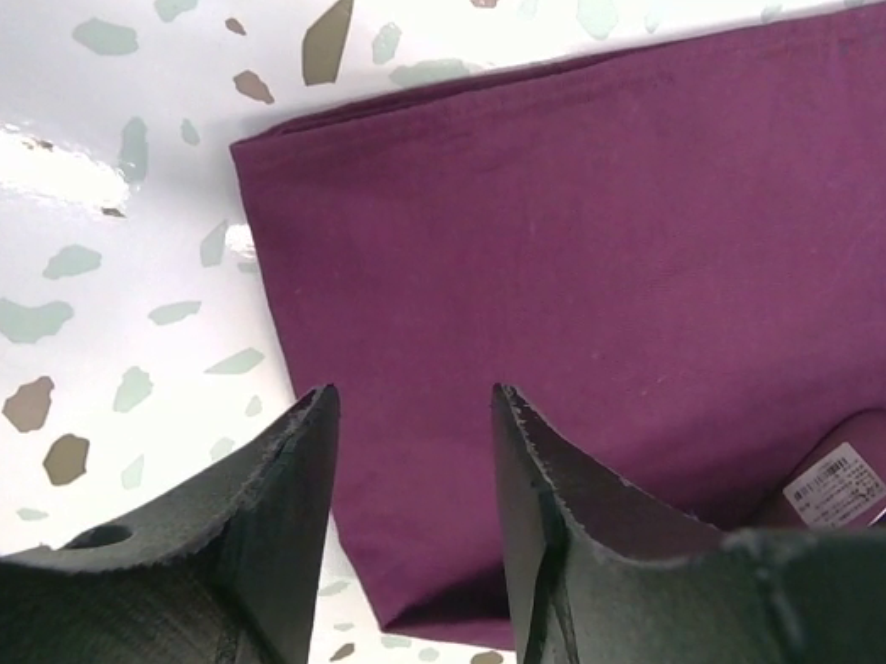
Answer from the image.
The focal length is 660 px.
<question>Is the small white label too wide to be grasped by fingers that can open only to 8cm? Write 1 for yes and 0 for no.</question>
<answer>0</answer>
<question>in the photo, does the small white label have to go down or up to get to the fabric located at (x=707, y=243)?</question>
<answer>Up.</answer>
<question>Should the fabric located at (x=707, y=243) be slid right or left to be centred horizontally, assuming the camera doesn't move?</question>
<answer>Left.</answer>
